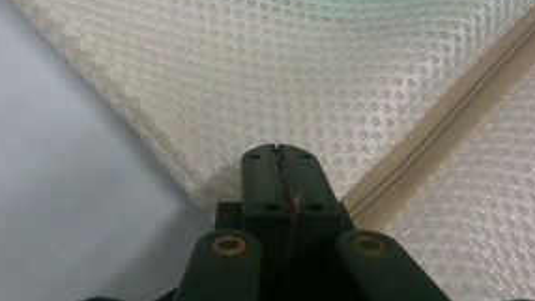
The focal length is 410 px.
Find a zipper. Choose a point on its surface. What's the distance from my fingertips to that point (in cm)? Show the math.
Where the fingertips would meet: at (273, 175), depth ≈ 11.2 cm
Zipper: at (476, 92), depth ≈ 12.2 cm
Ahead = object depth - fingertip depth = 12.2 - 11.2 = 1.0 cm
Right of the fingertips ≈ 6.2 cm
Down from the fingertips ≈ -2.5 cm
Distance = sqrt(ahead^2 + right^2 + down^2) = sqrt(1.0^2 + 6.2^2 + (-2.5)^2) = 6.8 cm
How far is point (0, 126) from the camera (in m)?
0.114
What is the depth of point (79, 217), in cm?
10.8
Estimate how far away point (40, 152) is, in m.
0.113
